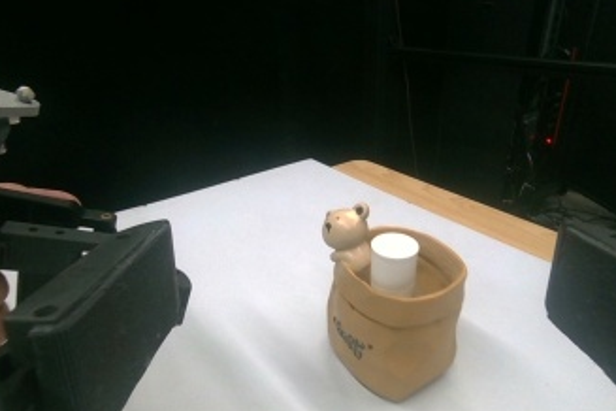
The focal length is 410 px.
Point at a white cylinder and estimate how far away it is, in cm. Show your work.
Pixel: (394, 246)
Endpoints: (395, 232), (395, 295)
Size in the image = 295 - 232 = 63 px
Real size ≈ 3.3 cm
Depth = focal length × real size / size in the image = 410 × 3.3 / 63 = 21.5 cm
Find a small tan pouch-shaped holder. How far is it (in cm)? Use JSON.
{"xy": [392, 332], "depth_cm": 21.8}
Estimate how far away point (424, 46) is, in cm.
132.5
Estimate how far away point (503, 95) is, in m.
1.42
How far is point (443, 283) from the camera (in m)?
0.26
